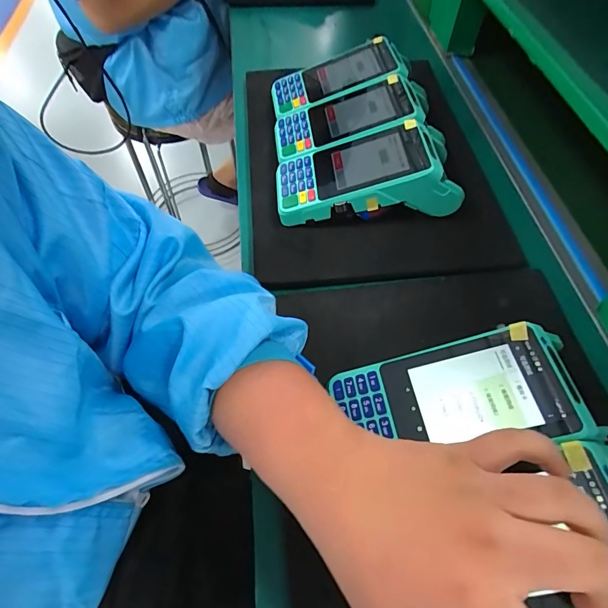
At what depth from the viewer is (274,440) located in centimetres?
19.5

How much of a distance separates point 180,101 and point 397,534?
852 millimetres

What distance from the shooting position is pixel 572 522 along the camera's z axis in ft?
0.519

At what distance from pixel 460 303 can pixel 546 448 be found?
20.4 centimetres

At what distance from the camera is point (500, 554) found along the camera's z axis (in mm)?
155

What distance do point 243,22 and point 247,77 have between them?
18.8 cm

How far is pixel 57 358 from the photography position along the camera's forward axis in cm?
19.4

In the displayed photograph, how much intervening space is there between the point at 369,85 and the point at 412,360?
1.038 ft

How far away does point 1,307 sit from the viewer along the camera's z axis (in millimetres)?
172

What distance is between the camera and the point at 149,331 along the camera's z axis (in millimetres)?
235

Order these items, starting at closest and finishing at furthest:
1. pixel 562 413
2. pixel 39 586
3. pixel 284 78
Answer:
1. pixel 39 586
2. pixel 562 413
3. pixel 284 78

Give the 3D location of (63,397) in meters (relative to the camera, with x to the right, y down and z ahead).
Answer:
(-0.120, 0.046, 0.195)

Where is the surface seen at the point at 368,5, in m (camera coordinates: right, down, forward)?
(0.106, -0.492, 0.645)

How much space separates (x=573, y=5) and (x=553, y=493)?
0.752m

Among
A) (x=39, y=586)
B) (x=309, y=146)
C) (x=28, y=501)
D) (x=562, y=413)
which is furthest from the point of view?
(x=309, y=146)

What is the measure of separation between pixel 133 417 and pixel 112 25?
2.252ft

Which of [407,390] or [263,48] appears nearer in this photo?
[407,390]

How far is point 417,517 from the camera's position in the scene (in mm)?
168

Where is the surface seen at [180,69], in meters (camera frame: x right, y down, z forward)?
(-0.241, -0.458, 0.761)

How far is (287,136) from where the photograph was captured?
0.415m

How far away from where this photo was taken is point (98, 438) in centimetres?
22.3

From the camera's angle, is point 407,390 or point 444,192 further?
point 444,192

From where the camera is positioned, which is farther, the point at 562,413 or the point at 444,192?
the point at 444,192
